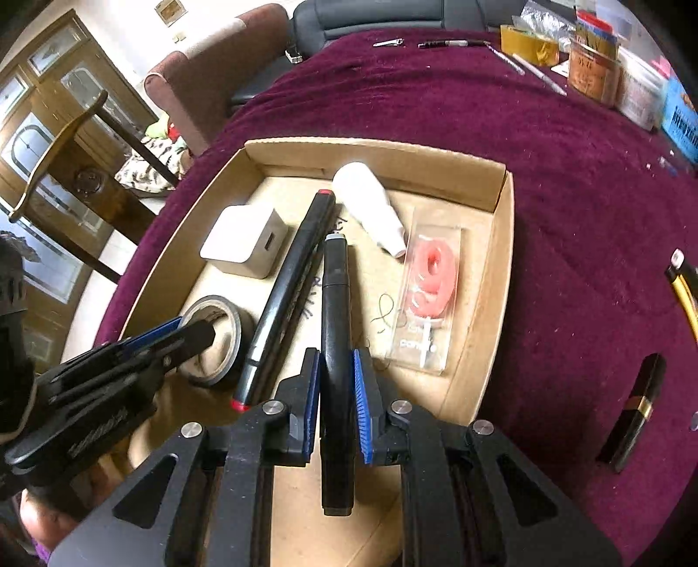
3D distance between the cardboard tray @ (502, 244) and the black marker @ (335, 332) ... 3 in
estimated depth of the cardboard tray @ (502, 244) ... 4 in
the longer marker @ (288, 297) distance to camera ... 6 in
